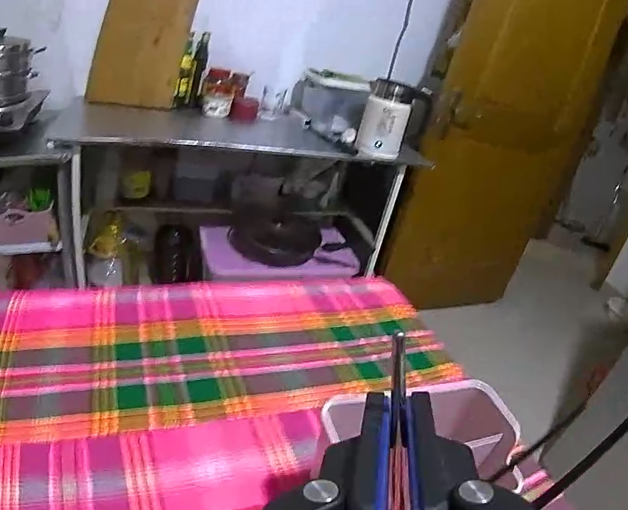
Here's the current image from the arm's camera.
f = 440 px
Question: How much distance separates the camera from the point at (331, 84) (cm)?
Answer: From where the picture was taken, the point at (331, 84) is about 138.7 centimetres away.

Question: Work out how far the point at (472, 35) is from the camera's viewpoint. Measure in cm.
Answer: The point at (472, 35) is at a depth of 129.8 centimetres.

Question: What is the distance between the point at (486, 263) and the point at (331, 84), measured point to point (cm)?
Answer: The point at (486, 263) and the point at (331, 84) sit about 114.4 centimetres from each other.

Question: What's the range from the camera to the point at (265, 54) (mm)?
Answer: The camera is separated from the point at (265, 54) by 1490 millimetres.

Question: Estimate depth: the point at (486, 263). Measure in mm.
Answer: The camera sees the point at (486, 263) at a depth of 1972 millimetres.

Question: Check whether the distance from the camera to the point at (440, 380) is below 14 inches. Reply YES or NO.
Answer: NO.

